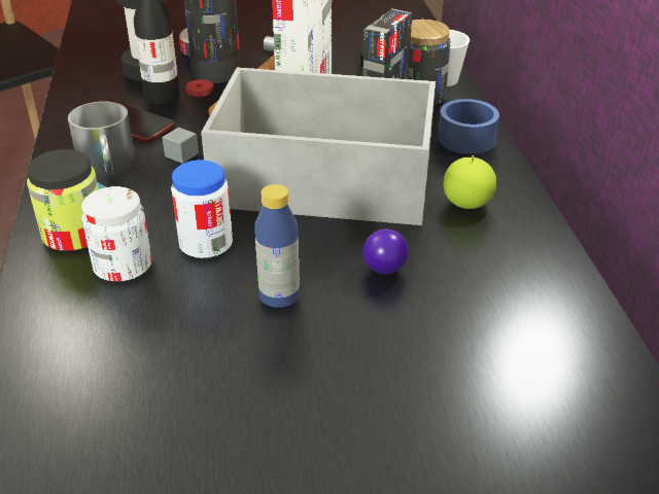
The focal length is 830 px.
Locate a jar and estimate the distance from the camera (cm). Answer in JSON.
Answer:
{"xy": [202, 209], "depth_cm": 102.4}

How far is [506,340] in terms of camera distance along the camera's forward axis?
3.132ft

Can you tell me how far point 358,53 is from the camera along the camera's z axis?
1585mm

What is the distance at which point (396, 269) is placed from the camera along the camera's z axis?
102.9 cm

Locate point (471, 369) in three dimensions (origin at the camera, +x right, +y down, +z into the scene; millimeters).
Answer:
(158, 137, 917)

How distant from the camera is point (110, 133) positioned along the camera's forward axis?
1197mm

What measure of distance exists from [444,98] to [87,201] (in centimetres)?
67.3

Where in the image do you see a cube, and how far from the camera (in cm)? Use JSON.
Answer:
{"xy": [180, 145], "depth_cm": 124.2}

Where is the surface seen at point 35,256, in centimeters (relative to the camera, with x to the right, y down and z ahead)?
(-38.0, 1.3, 108.0)

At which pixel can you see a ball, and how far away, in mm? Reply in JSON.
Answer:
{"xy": [385, 251], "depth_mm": 1014}

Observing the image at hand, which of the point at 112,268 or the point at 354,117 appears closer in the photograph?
the point at 112,268

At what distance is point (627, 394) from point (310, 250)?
432 millimetres

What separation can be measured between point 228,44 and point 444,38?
378 mm

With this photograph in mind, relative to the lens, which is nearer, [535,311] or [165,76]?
[535,311]

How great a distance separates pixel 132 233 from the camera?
1.001 meters

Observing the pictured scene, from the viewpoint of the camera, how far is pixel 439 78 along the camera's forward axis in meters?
1.379

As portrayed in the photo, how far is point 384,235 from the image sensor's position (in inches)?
40.27

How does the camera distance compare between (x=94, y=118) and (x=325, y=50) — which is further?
(x=325, y=50)

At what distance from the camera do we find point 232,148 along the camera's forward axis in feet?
3.629

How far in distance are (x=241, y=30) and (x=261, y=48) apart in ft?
0.327

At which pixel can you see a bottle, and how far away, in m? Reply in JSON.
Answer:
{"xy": [277, 249], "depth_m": 0.948}
